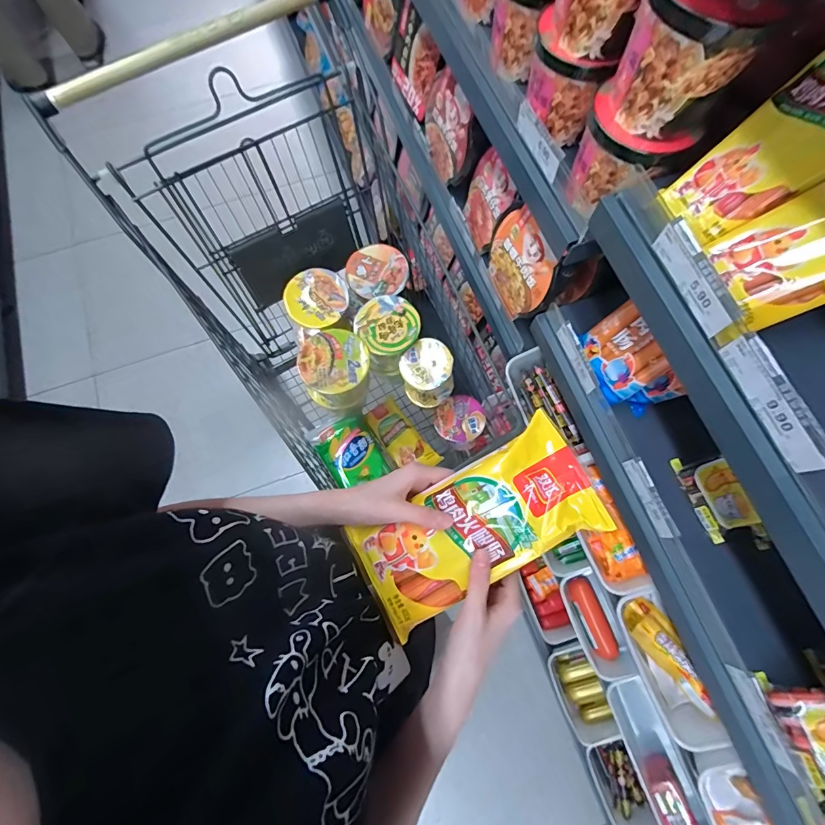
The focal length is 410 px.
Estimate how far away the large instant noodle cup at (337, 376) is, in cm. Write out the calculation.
Edge pixels: (334, 328), (334, 412)
True span: about 17.4 cm
Apparent span = 412 - 328 = 84 px
Distance from the camera = focal length * true span / apparent span = 410 * 17.4 / 84 = 84.9 cm
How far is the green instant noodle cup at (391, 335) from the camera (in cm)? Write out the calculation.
Edge pixels: (387, 295), (387, 375)
True span: about 17.4 cm
Apparent span = 375 - 295 = 80 px
Distance from the camera = focal length * true span / apparent span = 410 * 17.4 / 80 = 89.2 cm
